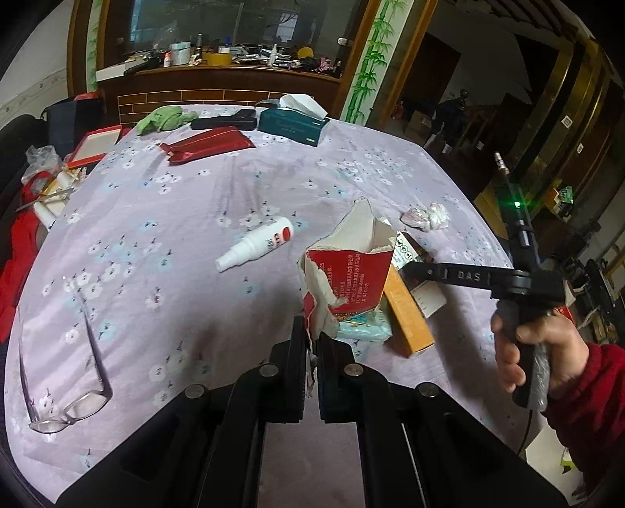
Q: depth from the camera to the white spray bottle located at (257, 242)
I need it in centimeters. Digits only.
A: 25.7
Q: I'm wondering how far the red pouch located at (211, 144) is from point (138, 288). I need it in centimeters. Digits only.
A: 30.2
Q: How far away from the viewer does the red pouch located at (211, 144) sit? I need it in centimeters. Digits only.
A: 38.3
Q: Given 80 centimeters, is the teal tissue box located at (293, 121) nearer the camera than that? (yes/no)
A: Yes.
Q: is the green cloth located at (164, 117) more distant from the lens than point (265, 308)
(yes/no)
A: Yes.
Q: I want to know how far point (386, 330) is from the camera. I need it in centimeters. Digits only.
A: 22.7
